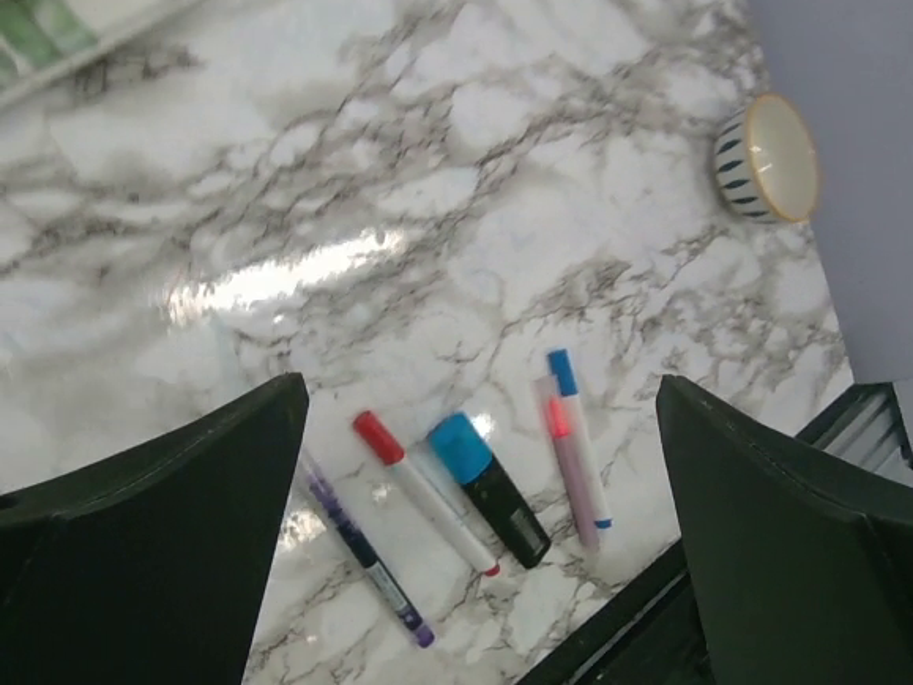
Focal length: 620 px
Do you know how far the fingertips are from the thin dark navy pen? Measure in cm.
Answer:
18.6 centimeters.
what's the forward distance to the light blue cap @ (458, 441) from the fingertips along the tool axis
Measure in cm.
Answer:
8.4 centimeters.
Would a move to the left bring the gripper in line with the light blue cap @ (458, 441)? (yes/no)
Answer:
Yes.
